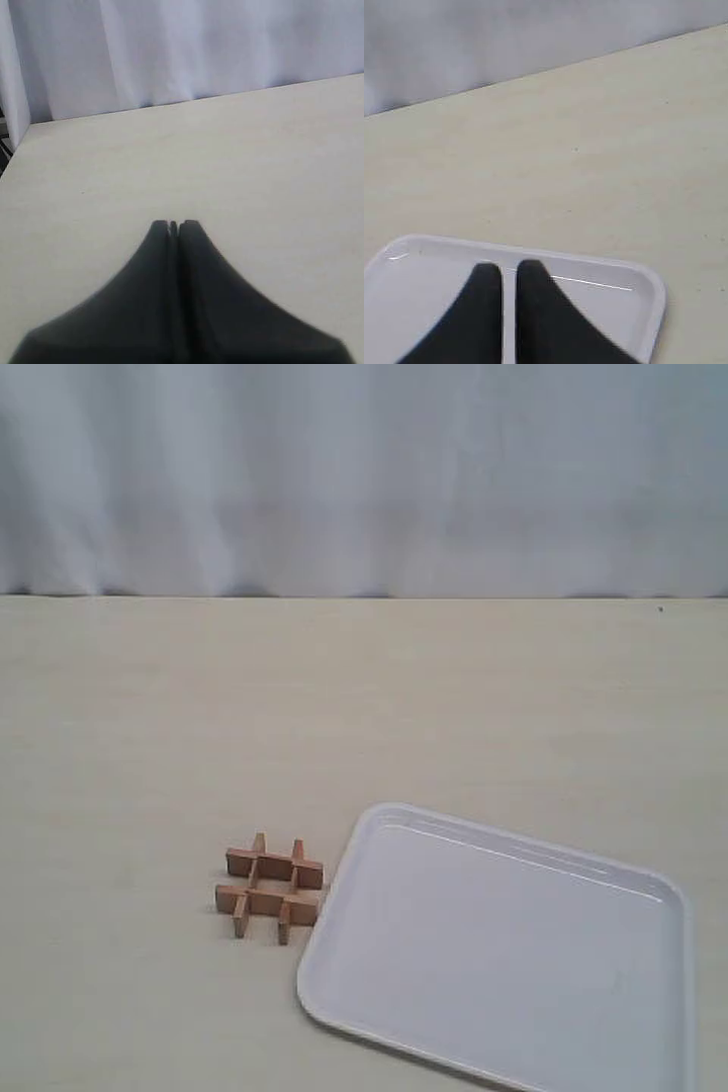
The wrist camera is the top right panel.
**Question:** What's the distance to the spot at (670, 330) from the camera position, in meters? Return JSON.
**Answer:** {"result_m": 0.323}

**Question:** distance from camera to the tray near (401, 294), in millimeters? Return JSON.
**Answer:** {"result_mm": 398}

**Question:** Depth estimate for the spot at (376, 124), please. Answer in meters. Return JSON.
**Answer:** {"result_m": 0.691}

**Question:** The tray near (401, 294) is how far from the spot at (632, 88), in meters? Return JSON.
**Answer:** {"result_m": 0.341}

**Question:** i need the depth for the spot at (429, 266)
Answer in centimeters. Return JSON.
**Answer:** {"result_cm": 42.1}

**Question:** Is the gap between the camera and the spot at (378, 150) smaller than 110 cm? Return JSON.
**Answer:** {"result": true}

